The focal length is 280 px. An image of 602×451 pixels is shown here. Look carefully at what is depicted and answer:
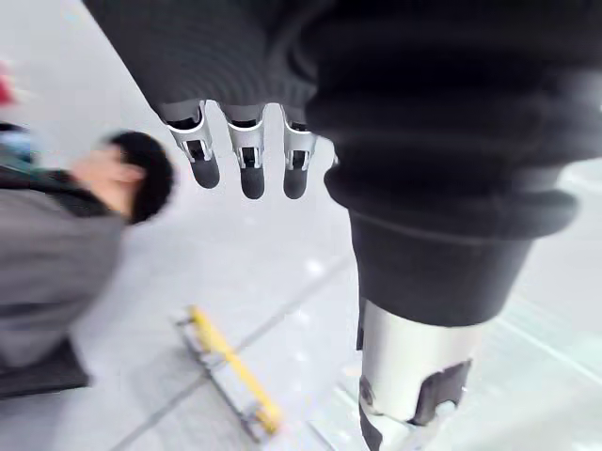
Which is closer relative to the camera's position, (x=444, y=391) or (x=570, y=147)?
(x=570, y=147)

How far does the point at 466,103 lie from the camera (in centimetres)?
6.5

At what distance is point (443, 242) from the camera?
11.5cm

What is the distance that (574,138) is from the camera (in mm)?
61

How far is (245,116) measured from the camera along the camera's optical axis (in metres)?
0.139

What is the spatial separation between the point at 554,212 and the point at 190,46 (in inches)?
4.26

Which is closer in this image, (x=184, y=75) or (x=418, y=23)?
(x=418, y=23)

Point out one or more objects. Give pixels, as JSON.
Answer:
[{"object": "yellow wall rack", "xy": [231, 371]}, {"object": "blurred person", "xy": [56, 254]}]

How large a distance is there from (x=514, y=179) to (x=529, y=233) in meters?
0.040

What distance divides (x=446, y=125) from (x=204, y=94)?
0.231ft

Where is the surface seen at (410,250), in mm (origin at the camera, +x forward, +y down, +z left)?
(147, 8, -53)

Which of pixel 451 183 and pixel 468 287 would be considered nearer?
pixel 451 183

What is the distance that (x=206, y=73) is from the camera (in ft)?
0.256

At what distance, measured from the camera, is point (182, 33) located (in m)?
0.067

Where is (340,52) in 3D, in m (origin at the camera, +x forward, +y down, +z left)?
(0.072, -0.046, -0.008)

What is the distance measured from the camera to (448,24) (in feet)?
0.172

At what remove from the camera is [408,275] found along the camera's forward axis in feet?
0.523

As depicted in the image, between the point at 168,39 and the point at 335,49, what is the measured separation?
0.133 ft
